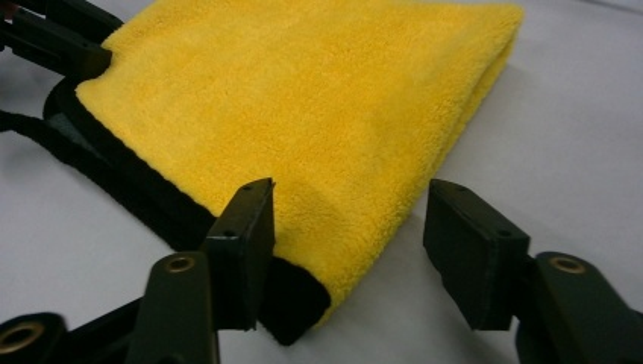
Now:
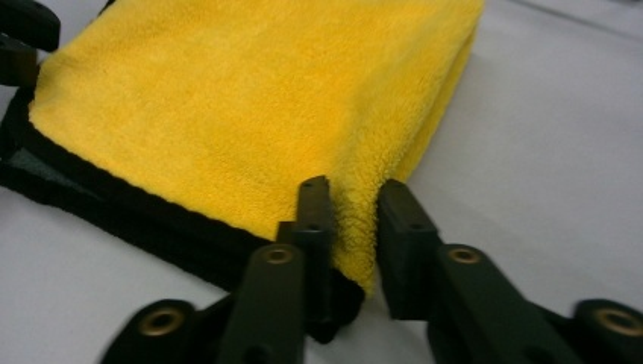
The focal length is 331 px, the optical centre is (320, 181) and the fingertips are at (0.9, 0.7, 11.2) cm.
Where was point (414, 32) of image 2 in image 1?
[443, 45]
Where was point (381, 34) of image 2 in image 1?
[409, 40]
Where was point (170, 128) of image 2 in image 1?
[187, 109]
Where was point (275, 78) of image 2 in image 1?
[293, 71]
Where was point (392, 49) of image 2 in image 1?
[417, 59]
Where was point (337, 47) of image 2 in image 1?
[361, 46]
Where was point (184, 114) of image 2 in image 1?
[202, 98]
